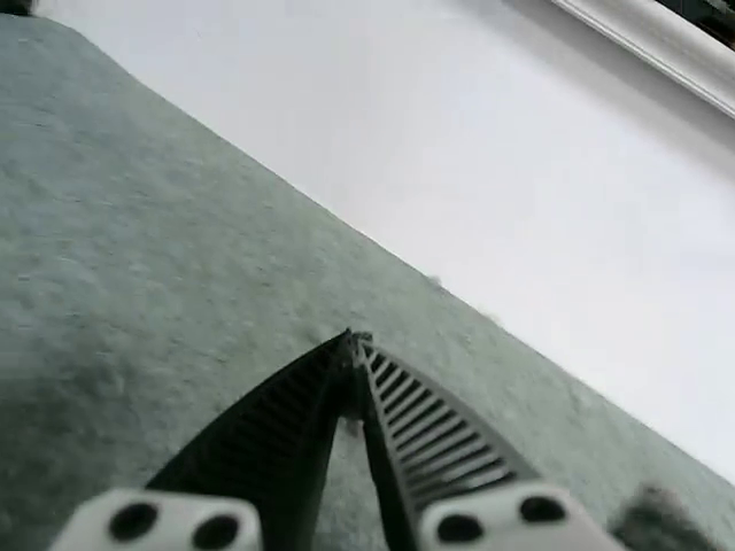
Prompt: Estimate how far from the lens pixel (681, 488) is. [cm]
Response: 41.9 centimeters

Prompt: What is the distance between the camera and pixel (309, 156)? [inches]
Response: 18.5 inches

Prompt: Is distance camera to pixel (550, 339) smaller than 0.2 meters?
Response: no

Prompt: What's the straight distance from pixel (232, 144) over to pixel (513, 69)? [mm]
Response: 257 millimeters

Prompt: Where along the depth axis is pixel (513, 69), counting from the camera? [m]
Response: 0.395 meters

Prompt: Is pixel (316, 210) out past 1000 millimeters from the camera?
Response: no

